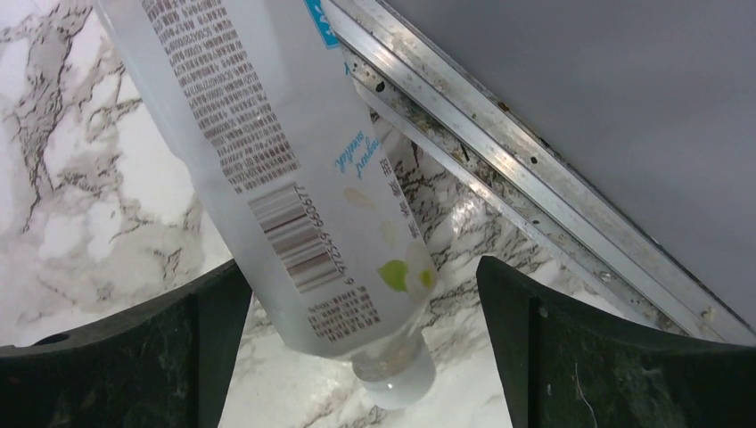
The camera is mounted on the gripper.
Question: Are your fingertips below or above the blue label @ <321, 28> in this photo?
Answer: Below.

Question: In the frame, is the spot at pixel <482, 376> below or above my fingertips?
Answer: Below.

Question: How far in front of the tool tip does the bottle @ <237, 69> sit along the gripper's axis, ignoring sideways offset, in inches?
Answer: 0.4 inches.

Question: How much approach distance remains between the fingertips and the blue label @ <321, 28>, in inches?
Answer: 1.0 inches.

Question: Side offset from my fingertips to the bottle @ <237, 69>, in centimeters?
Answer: Left: 2.9 centimeters.

